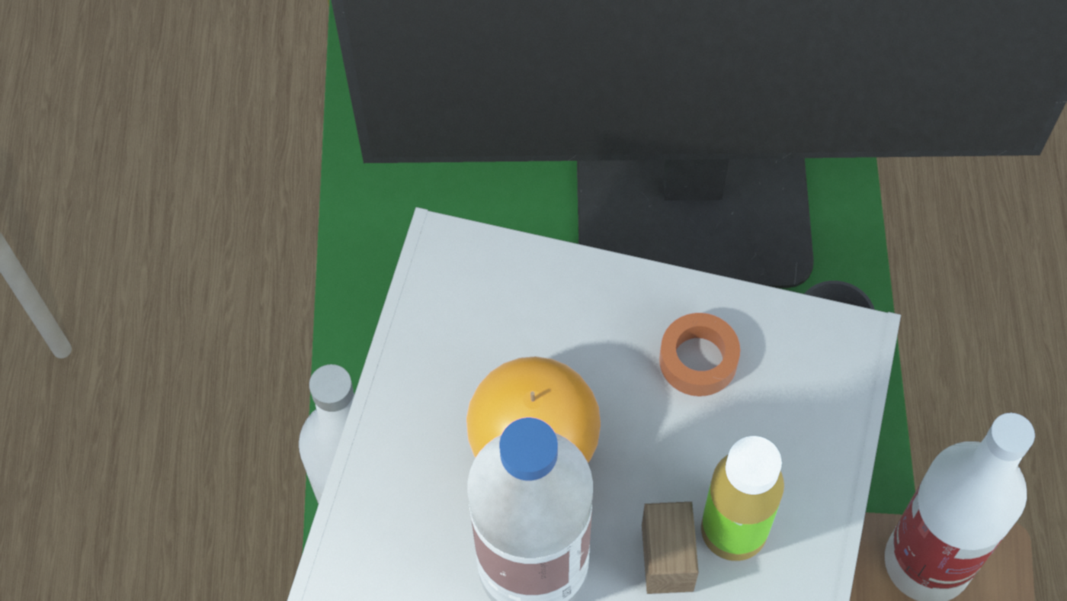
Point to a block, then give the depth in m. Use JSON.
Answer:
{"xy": [669, 547], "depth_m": 1.014}

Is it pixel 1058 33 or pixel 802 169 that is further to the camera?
pixel 802 169

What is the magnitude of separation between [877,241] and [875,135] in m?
0.146

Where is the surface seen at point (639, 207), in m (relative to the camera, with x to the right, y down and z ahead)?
(0.100, -0.088, 1.618)

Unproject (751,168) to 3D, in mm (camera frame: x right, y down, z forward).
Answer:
(210, -127, 1635)

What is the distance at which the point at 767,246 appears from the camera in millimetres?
1598

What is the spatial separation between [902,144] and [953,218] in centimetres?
116.8

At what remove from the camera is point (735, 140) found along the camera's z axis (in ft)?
4.933

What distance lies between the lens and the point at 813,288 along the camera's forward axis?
57.87 inches

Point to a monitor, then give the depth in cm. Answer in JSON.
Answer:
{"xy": [701, 103], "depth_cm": 144.8}

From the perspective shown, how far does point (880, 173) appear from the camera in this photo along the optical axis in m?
2.670

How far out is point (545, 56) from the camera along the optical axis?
138.4cm

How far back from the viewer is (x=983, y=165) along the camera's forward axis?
2.674 metres

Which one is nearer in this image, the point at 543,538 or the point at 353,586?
the point at 543,538

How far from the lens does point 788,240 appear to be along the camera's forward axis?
1.600m

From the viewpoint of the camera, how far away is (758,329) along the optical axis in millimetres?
1124

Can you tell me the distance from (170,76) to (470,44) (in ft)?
4.941

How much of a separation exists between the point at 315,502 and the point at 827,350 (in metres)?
0.565

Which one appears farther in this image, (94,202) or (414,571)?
(94,202)
